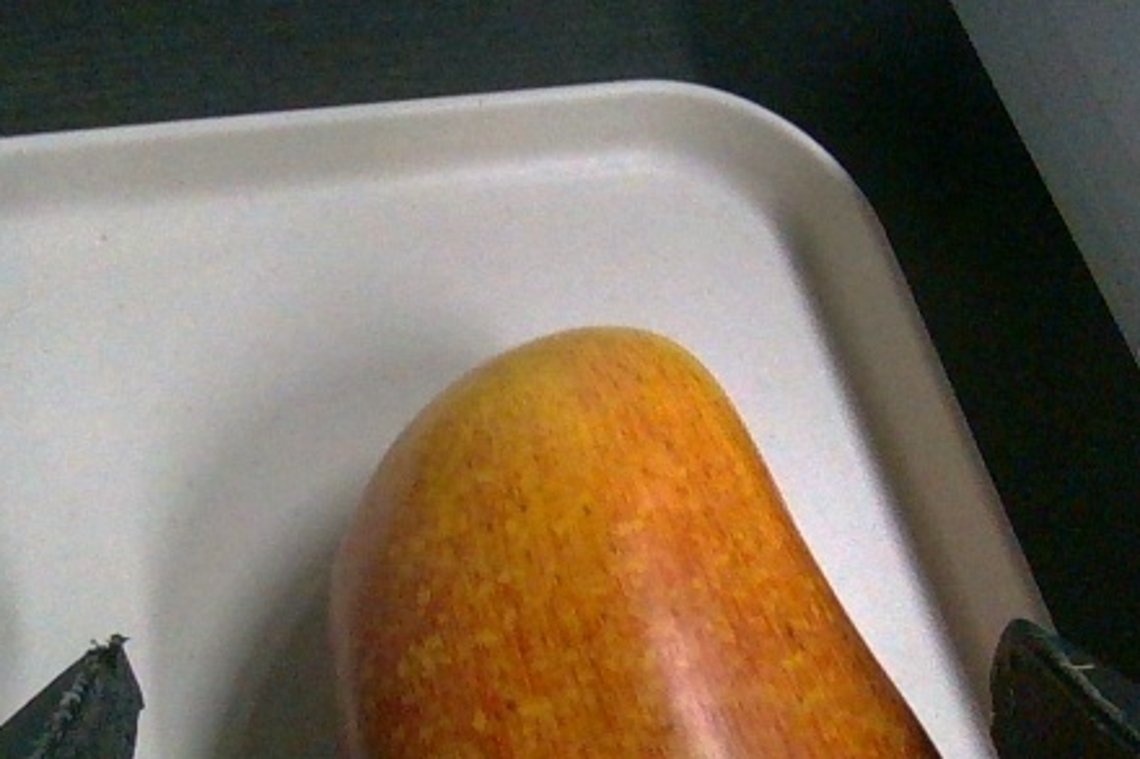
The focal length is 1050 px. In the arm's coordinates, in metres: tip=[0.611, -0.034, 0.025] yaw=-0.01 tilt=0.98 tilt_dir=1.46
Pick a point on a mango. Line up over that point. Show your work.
Mango: at (674, 716)
Going straight down, the gripper lands at: (556, 684)
Offset right in the image ~ 0.006 m
Offset up in the image ~ -0.006 m
Image right, in the arm's axes = (cos(yaw), sin(yaw)) = (cos(-0.01), sin(-0.01)) = (1.000, -0.010)
Image up, in the arm's axes = (-sin(yaw), cos(yaw)) = (0.010, 1.000)
Move = offset right * image right + offset up * image up = 0.006 * (1.000, -0.010) + (-0.006) * (0.010, 1.000) = (0.006, -0.006) m
New position = tip + move = (0.611, -0.034) + (0.006, -0.006) = (0.617, -0.040) m
Length of the move = sqrt(0.006**2 + (-0.006)**2) = 0.008 m
Lined up before the move (within 0.02 m)? 0.008 < 0.02, so yes
